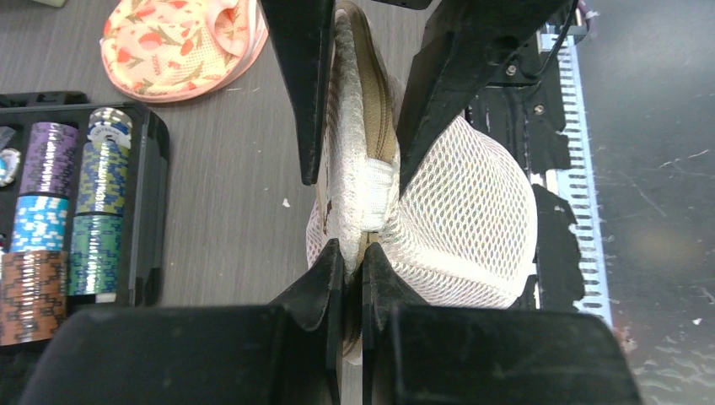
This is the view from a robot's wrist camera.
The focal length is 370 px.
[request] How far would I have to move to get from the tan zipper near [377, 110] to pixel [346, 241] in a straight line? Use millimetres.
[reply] 47 mm
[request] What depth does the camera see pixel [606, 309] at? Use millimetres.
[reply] 349 mm
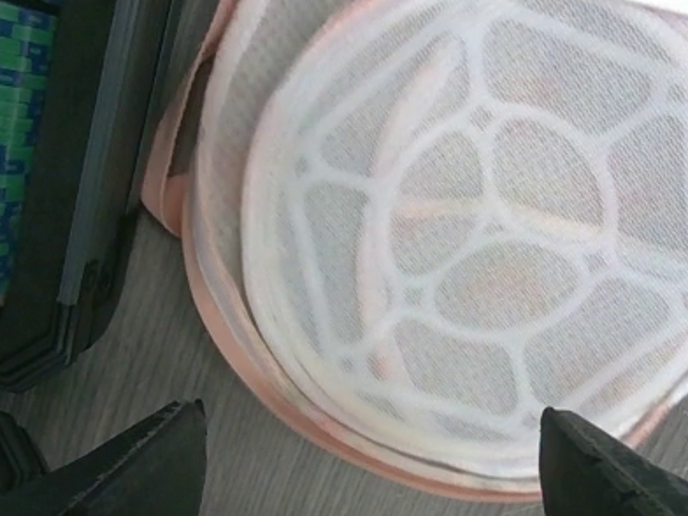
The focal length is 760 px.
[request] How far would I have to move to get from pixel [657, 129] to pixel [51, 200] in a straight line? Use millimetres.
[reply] 168 mm
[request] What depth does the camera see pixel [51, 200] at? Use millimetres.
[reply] 187 mm
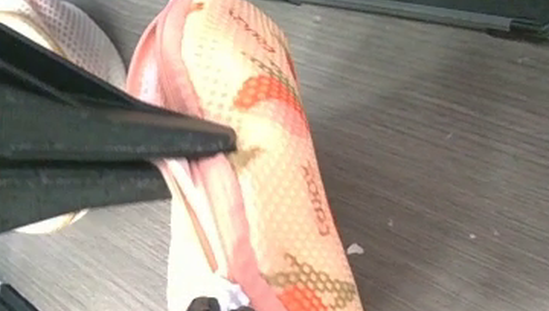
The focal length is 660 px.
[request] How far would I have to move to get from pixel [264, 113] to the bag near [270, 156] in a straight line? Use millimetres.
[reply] 14 mm
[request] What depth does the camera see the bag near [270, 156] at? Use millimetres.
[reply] 174 mm
